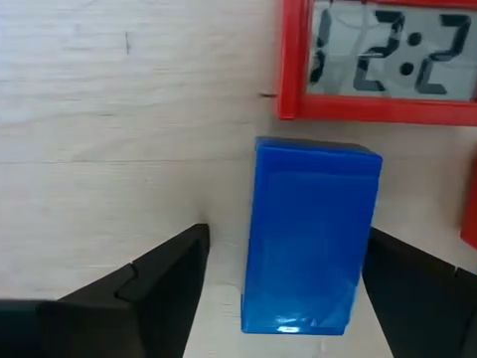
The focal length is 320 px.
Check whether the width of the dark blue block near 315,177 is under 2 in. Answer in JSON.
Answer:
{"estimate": true}
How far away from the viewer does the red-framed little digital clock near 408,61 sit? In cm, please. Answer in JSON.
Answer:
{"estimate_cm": 8.2}
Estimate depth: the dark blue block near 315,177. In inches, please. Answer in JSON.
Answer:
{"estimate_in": 3.2}
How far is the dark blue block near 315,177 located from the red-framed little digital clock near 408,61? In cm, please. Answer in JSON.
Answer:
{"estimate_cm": 3.8}
